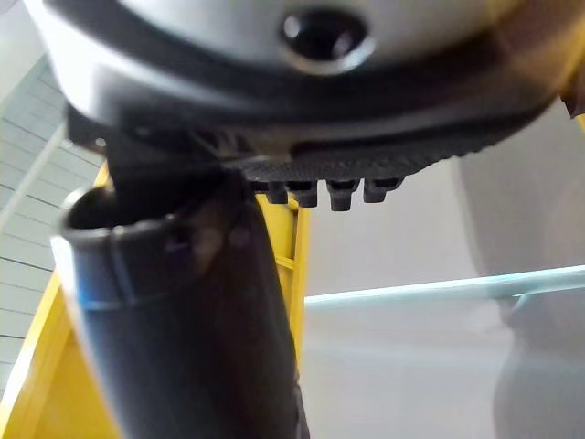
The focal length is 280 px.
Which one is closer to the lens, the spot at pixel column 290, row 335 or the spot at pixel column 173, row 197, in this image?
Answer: The spot at pixel column 173, row 197
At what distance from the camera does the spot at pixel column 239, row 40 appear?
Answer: About 0.040m
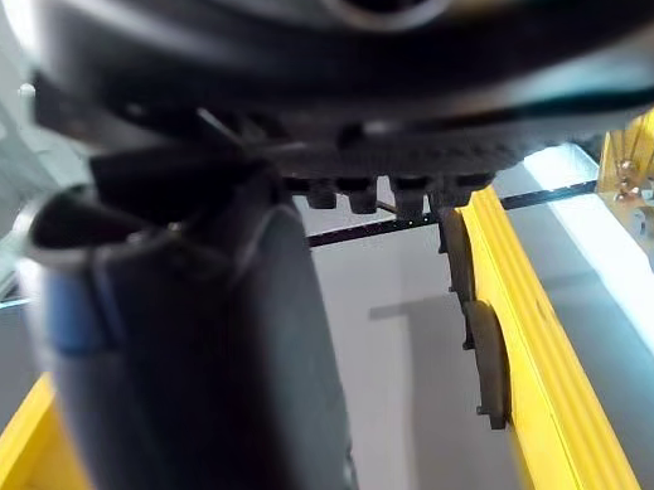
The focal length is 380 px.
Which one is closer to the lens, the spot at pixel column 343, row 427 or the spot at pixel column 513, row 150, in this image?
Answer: The spot at pixel column 513, row 150
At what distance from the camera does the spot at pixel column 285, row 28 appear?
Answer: About 0.045m
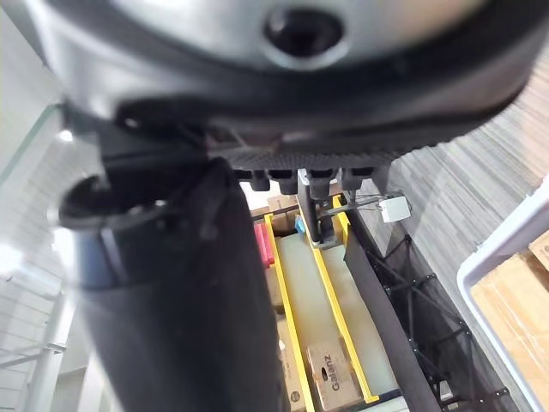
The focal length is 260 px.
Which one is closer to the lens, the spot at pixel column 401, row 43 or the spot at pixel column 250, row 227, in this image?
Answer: The spot at pixel column 401, row 43
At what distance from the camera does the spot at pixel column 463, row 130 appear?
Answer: About 0.062m
